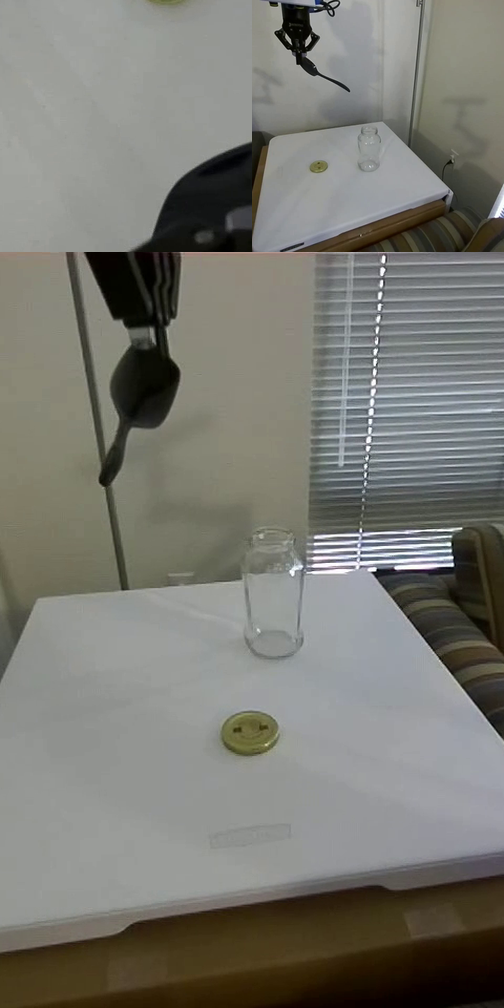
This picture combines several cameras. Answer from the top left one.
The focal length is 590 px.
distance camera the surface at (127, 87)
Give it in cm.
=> 56.2
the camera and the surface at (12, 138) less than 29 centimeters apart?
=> No
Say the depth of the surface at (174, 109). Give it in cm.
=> 56.6
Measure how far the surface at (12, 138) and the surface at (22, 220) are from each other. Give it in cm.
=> 8.6
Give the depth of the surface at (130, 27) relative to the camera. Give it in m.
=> 0.545
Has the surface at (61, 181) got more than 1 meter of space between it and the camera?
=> No
